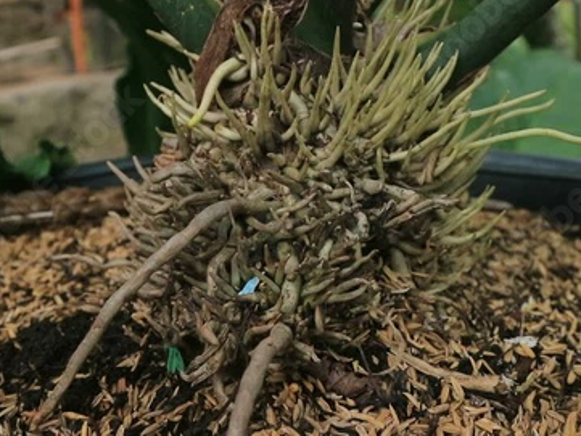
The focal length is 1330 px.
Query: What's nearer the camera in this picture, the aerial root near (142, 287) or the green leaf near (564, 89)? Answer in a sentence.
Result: For the aerial root near (142, 287) versus the green leaf near (564, 89), closer to the camera is the aerial root.
